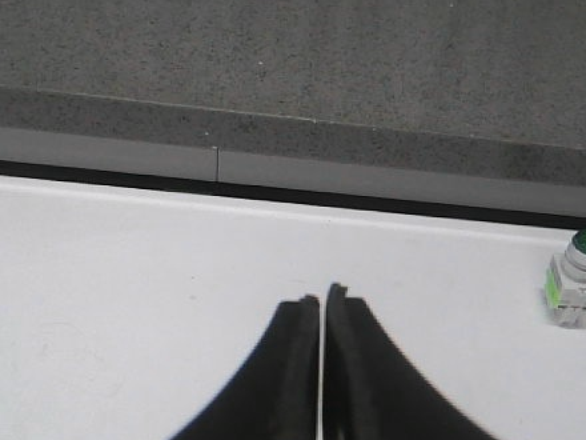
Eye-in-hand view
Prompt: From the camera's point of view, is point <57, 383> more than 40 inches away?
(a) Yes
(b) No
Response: (b) No

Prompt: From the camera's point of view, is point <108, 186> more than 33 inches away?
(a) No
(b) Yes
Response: (a) No

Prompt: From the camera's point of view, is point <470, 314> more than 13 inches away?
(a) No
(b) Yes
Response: (b) Yes

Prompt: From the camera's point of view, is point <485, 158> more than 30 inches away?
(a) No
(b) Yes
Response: (a) No

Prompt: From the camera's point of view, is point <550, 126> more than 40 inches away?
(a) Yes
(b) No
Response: (b) No

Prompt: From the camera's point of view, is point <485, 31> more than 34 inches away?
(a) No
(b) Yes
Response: (a) No

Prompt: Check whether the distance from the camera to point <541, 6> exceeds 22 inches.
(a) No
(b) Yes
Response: (b) Yes

